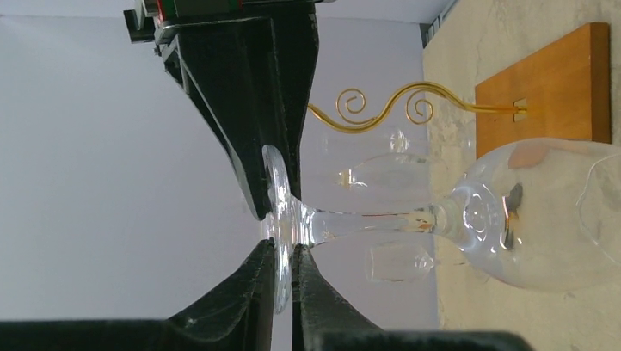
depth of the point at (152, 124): 74.4cm
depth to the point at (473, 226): 17.2cm
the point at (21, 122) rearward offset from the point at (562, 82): 33.6cm
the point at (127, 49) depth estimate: 76.5cm
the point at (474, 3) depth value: 60.2cm
